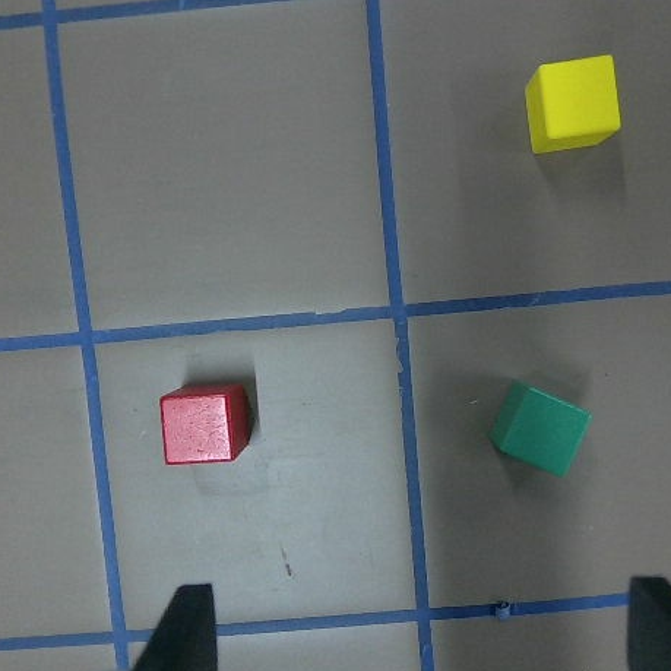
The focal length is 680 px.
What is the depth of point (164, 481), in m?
0.52
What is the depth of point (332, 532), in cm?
52.5
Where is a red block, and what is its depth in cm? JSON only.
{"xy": [205, 418], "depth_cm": 46.8}
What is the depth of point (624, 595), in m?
0.53
